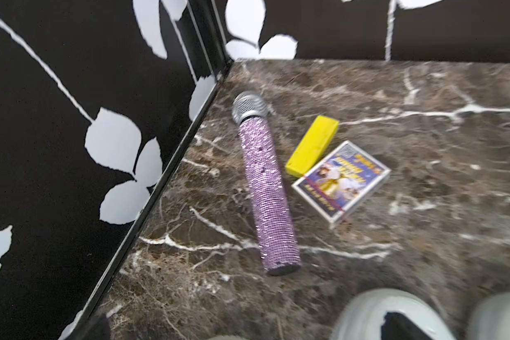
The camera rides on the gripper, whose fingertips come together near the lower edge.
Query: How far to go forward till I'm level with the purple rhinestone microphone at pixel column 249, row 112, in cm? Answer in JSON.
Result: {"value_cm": 29.7}
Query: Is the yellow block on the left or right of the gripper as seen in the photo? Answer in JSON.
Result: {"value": "right"}
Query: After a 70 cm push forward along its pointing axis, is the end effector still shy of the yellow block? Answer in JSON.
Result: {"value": false}
